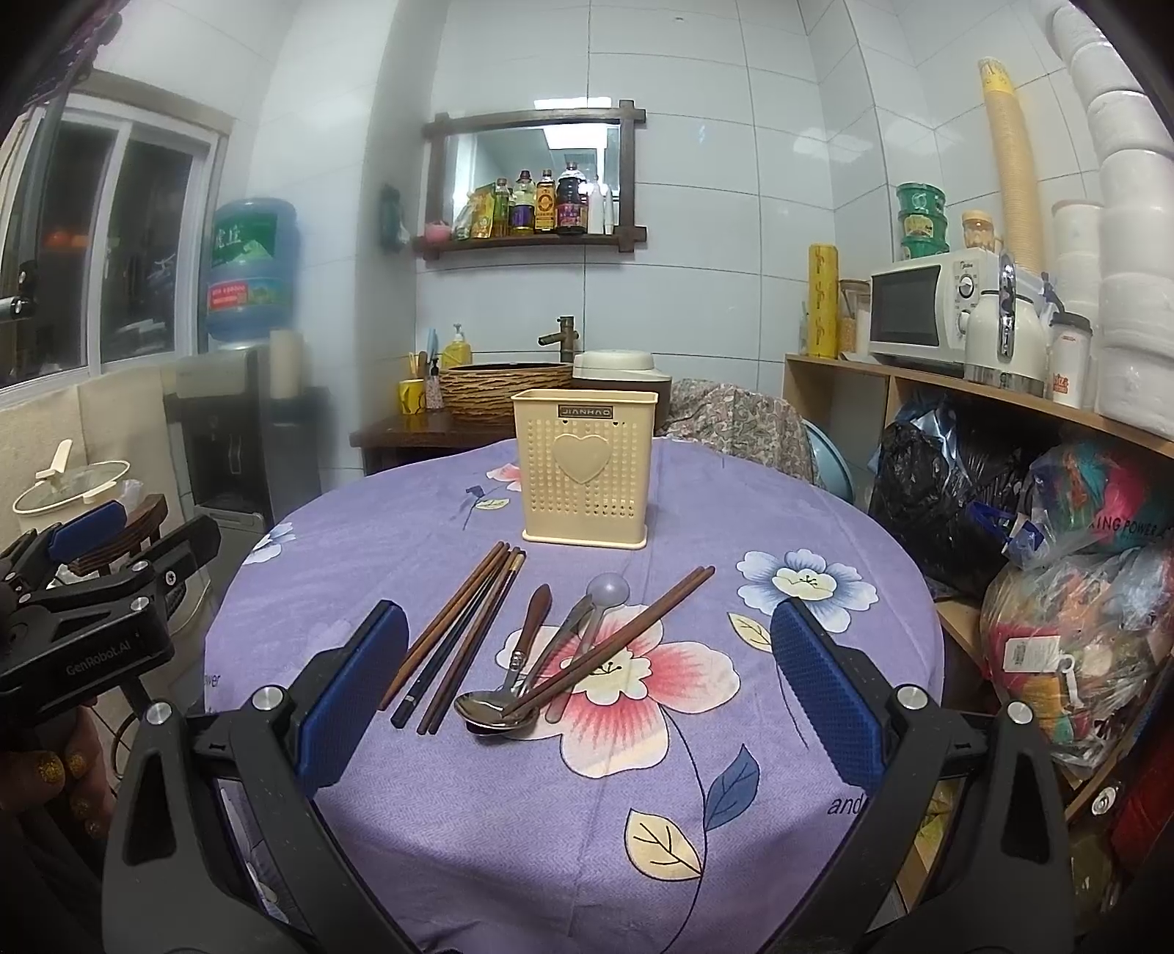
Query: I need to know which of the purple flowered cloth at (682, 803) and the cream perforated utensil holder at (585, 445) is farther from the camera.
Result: The cream perforated utensil holder
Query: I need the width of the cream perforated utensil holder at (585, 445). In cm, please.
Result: 13.1 centimeters
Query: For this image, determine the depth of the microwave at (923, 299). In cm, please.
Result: 75.5 centimeters
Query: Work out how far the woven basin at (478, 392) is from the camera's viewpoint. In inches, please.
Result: 42.2 inches
